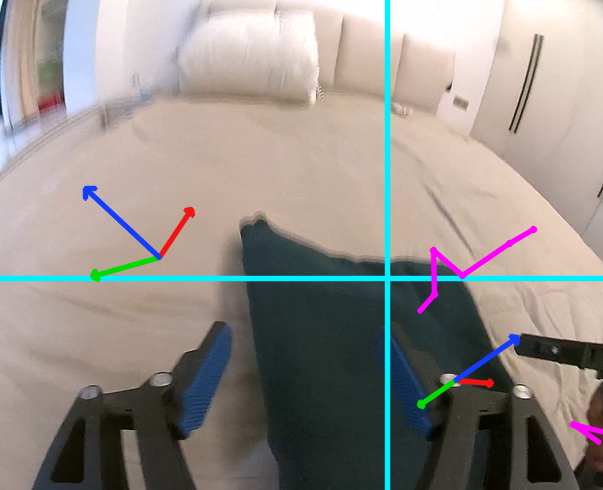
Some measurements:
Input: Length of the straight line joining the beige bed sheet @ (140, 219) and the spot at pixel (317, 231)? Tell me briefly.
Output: It comes to 22.1 cm.
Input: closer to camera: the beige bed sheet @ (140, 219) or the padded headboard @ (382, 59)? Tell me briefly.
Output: The beige bed sheet is closer to the camera.
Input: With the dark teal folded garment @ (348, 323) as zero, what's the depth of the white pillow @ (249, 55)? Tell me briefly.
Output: The white pillow @ (249, 55) sits 67.9 cm further back.
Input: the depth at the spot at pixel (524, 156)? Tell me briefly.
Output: It's 151.1 cm away.
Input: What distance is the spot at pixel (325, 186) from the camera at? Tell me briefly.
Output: Maybe 42.0 cm.
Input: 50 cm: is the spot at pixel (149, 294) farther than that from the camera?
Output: nope
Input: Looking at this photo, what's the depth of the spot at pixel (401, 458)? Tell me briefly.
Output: The depth is 10.9 cm.
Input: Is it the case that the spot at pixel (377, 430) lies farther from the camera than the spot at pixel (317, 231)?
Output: nope
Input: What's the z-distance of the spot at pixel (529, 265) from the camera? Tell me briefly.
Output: That's 36.0 cm.
